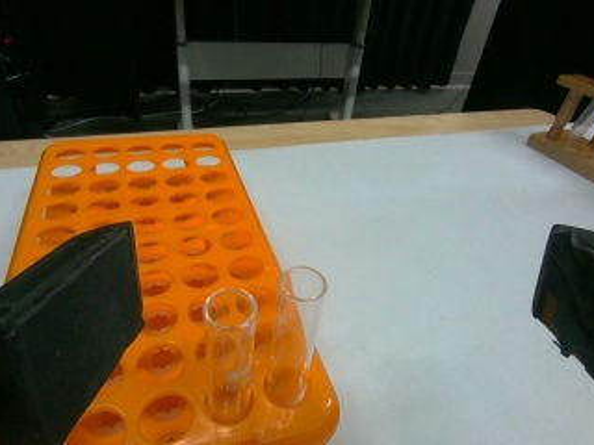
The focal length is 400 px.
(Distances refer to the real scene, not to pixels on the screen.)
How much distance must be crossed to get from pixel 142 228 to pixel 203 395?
107mm

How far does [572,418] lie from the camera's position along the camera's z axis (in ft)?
0.684

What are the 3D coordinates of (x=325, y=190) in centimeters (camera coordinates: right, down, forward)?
(2.6, -2.9, 36.1)

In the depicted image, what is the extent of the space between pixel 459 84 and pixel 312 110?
1.258 meters

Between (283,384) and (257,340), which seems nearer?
(283,384)

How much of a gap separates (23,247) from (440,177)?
35.2cm

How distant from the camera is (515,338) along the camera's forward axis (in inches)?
9.74

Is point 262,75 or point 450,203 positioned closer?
point 450,203

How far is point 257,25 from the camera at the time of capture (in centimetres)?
182.8

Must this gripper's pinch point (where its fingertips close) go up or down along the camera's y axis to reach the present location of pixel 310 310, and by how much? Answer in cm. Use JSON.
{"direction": "down", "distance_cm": 2.0}

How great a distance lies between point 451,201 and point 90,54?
1604 mm

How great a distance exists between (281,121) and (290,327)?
6.316 feet

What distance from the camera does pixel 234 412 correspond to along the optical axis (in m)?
0.140

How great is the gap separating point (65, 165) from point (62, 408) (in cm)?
24.0

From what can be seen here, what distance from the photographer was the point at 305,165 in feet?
1.286

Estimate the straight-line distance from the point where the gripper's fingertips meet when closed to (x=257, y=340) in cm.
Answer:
7.7

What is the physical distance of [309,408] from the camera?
5.86 inches

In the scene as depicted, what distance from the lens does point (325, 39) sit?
2.022 metres

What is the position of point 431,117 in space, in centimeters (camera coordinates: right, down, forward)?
(19.7, -15.3, 58.7)

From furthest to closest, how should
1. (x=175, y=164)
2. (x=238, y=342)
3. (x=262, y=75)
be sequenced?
(x=262, y=75) > (x=175, y=164) > (x=238, y=342)

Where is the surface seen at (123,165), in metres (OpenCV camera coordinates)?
(-0.116, -0.038, 0.269)

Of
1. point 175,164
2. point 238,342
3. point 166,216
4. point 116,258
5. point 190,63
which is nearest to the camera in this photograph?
point 116,258

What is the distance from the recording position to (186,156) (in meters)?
0.288

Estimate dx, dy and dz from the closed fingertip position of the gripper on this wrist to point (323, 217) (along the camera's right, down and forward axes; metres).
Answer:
(0.011, -0.011, 0.214)

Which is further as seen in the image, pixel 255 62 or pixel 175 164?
pixel 255 62

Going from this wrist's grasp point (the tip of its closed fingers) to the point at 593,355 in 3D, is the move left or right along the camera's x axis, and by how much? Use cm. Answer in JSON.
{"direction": "right", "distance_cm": 4.3}

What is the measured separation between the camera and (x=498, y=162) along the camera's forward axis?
0.444m
